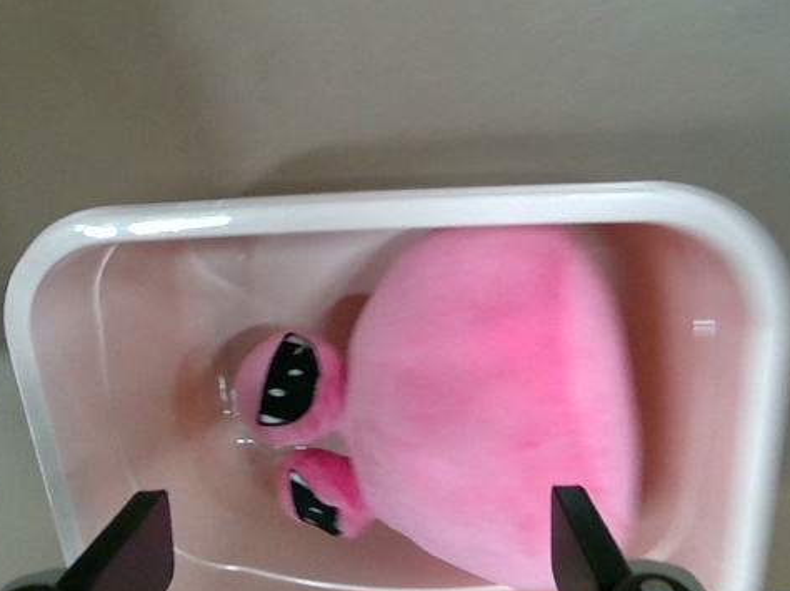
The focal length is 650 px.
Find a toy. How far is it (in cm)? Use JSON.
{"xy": [477, 395], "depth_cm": 28.6}
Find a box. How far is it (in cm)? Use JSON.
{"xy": [137, 305], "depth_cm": 36.1}
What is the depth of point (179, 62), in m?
0.38
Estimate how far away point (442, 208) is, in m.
0.24
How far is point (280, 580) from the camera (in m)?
0.36
